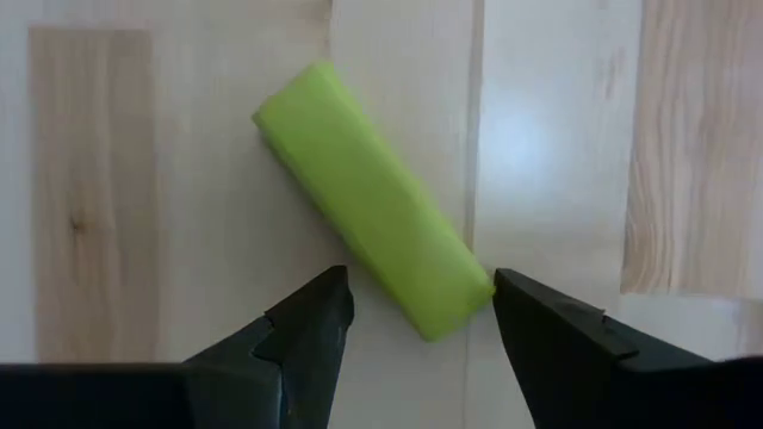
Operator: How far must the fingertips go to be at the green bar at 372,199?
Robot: about 1.1in
